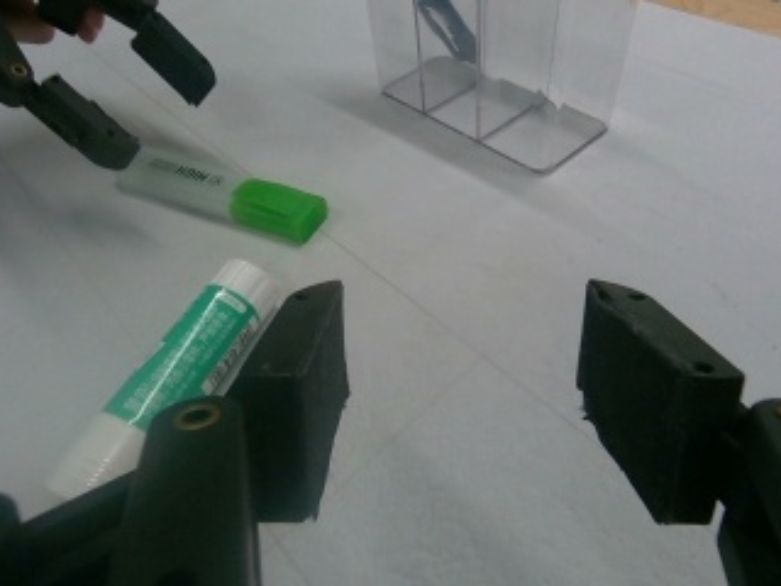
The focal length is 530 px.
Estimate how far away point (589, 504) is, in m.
0.161
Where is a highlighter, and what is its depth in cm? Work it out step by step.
Pixel: (174, 179)
Edges: (215, 219), (229, 170)
Size in the image = √((229 − 215)² + (219 − 170)²) = 51 px
Physical size ≈ 2.6 cm
Depth = focal length × physical size / size in the image = 530 × 2.6 / 51 = 27.0 cm
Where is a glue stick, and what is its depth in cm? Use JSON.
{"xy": [181, 372], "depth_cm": 17.6}
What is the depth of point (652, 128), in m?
0.277
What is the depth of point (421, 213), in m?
0.250
